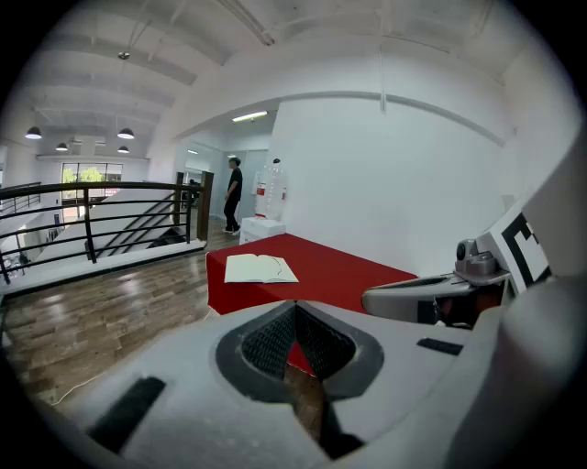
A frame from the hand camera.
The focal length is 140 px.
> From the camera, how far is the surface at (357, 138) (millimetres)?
949
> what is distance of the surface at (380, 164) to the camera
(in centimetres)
90.6
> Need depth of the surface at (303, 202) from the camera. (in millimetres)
1213
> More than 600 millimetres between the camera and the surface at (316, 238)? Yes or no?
yes
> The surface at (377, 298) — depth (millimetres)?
115
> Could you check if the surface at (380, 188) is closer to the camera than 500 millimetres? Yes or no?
no
